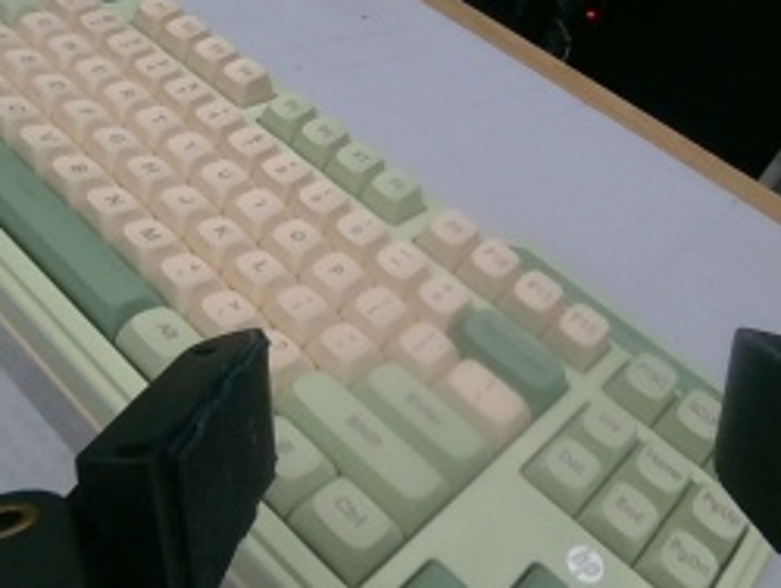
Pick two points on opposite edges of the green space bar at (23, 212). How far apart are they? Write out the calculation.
True span ≈ 1.7 cm
Endpoints: (6, 230), (48, 188)
Span in pixels = √((48 - 6)² + (230 - 188)²) = 59 px
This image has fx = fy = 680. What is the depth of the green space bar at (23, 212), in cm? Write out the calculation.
Depth = focal length × true span / span in pixels = 680 × 1.7 / 59 = 19.6 cm
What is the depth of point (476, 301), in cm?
22.8
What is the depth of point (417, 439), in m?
0.181
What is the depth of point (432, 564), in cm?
16.0
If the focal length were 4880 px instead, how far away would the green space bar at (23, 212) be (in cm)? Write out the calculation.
Depth = focal length × true span / span in pixels = 4880 × 1.7 / 59 = 140.6 cm
